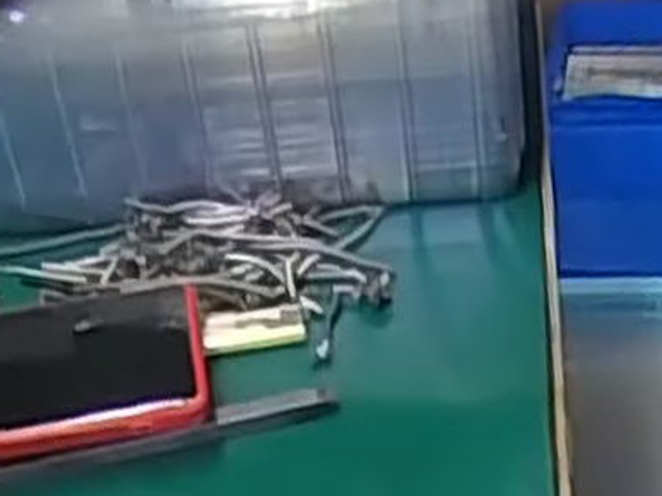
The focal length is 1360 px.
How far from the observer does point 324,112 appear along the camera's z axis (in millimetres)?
551

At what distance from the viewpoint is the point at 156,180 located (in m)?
0.570

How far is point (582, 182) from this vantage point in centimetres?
162.2

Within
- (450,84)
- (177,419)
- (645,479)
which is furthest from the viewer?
(645,479)

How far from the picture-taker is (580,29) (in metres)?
1.858

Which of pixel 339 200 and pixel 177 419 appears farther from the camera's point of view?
pixel 339 200

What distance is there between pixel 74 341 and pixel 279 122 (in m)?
0.149

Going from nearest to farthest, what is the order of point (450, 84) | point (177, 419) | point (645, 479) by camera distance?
point (177, 419)
point (450, 84)
point (645, 479)

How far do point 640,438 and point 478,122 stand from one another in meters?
0.347

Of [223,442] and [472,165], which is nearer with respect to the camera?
[223,442]

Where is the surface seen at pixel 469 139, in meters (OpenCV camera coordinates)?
(0.055, -0.043, 0.559)

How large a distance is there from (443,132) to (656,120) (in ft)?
3.767

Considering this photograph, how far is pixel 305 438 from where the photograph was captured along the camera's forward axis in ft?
1.545

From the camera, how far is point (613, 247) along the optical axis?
159.0 cm

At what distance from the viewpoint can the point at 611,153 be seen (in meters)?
1.635

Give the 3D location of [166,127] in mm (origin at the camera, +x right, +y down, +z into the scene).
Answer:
(-67, -49, 553)

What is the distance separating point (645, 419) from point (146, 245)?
0.417 metres

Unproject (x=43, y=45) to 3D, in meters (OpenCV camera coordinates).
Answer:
(-0.113, -0.080, 0.529)

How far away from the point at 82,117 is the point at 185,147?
0.044 m

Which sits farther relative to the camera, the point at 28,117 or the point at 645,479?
the point at 645,479

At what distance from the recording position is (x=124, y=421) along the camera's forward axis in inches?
17.57

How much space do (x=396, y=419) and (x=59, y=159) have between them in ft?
0.596

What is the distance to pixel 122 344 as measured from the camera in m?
0.623
